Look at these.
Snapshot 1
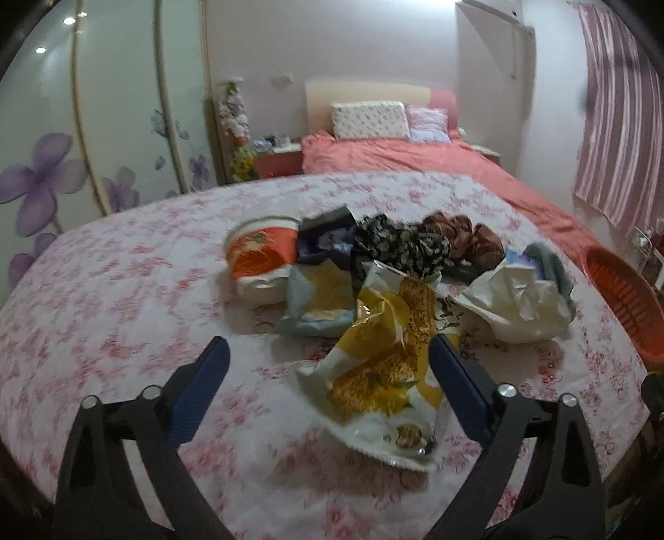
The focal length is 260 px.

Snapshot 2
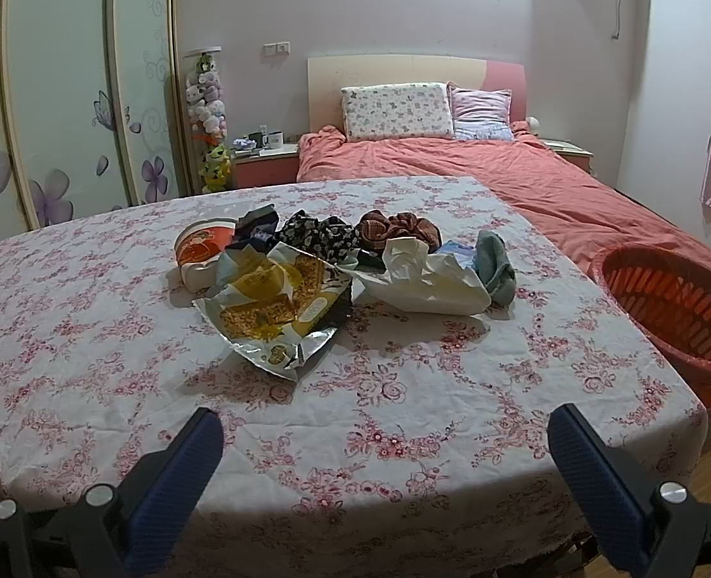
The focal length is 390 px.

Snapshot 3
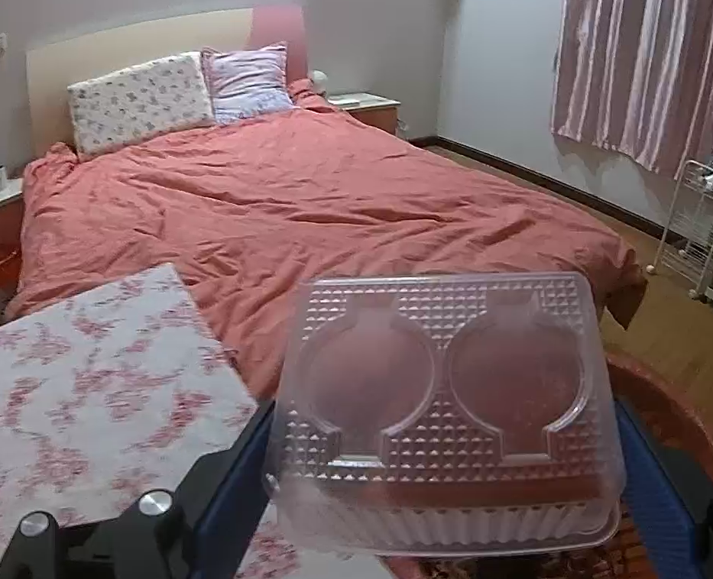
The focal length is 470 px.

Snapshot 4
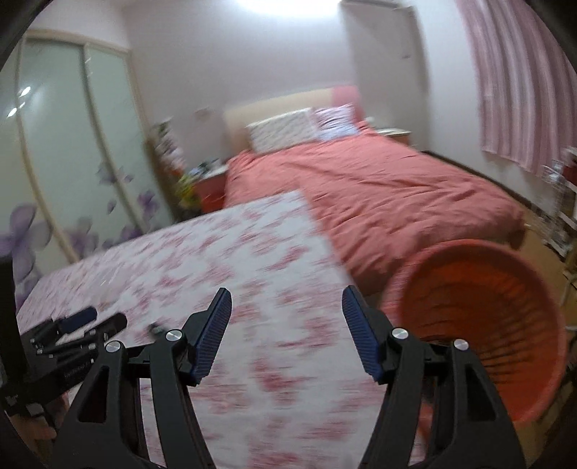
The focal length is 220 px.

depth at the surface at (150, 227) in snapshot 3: 1.166 meters
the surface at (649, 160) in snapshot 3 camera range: 1.915 meters
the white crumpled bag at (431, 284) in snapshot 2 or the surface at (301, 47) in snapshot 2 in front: the white crumpled bag at (431, 284) in snapshot 2
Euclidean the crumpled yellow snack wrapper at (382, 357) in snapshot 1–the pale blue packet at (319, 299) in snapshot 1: 0.064 meters
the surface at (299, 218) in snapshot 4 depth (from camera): 0.393 meters
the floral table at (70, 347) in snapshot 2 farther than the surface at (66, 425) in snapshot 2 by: 0.080 meters
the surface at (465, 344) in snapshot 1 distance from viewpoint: 0.171 meters
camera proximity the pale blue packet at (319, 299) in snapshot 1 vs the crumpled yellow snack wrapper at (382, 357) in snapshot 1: the crumpled yellow snack wrapper
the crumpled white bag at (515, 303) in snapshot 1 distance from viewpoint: 0.146 meters
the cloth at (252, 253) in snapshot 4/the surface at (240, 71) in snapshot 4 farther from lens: the surface at (240, 71) in snapshot 4
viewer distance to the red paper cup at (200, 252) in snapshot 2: 0.386 meters
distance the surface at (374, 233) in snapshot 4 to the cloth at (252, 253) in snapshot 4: 0.496 meters
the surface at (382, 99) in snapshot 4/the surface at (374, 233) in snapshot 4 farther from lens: the surface at (382, 99) in snapshot 4
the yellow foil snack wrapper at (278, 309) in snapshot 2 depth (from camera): 0.308 meters
